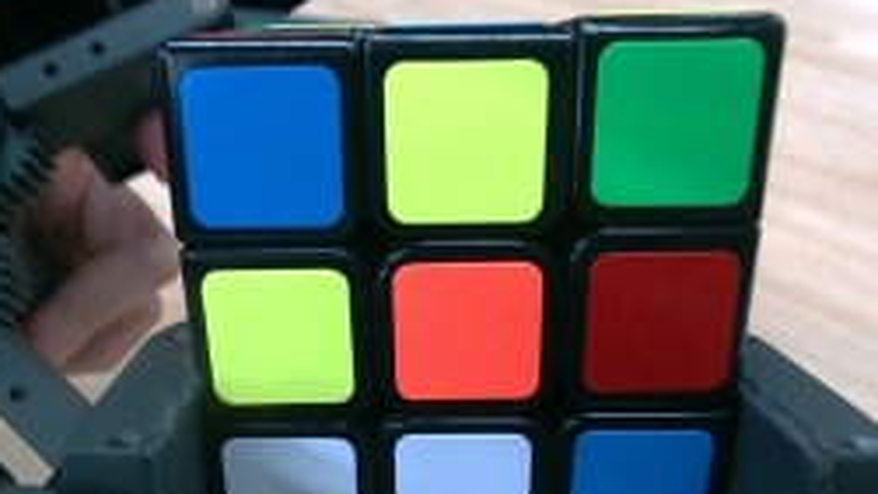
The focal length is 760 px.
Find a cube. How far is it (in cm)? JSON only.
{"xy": [470, 306], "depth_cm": 7.8}
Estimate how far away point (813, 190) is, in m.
0.27
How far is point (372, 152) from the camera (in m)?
0.07
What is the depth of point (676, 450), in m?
0.08
